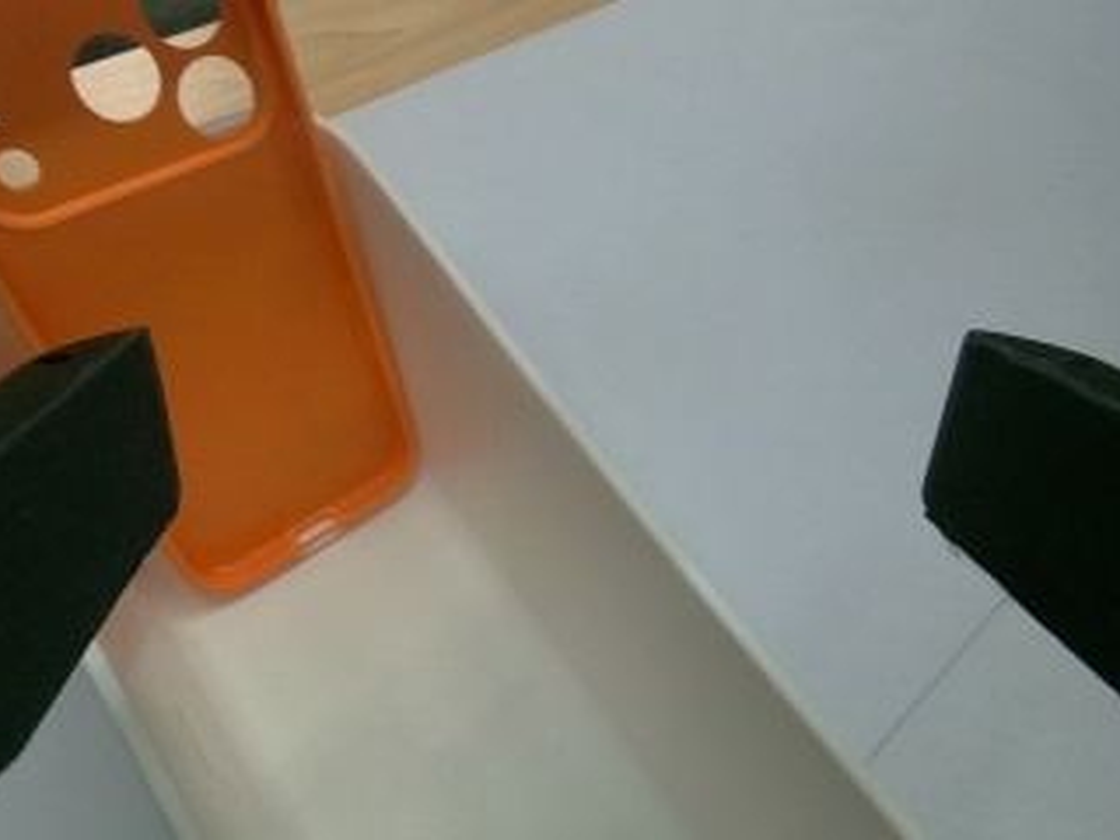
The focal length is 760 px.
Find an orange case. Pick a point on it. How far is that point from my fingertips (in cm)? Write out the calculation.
Where the fingertips would meet: pixel (534, 387), depth ≈ 10.8 cm
Orange case: pixel (131, 222), depth ≈ 16.3 cm
Ahead = object depth - fingertip depth = 16.3 - 10.8 = 5.5 cm
Right of the fingertips ≈ -8.4 cm
Down from the fingertips ≈ -3.8 cm
Total distance = √(ahead² + right² + down²) = √(5.5² + (-8.4)² + (-3.8)²) = 10.7 cm
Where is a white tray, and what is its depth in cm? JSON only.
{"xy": [491, 677], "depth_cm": 21.5}
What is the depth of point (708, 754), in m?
0.171
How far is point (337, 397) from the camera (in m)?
0.211
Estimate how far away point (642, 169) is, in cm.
32.1
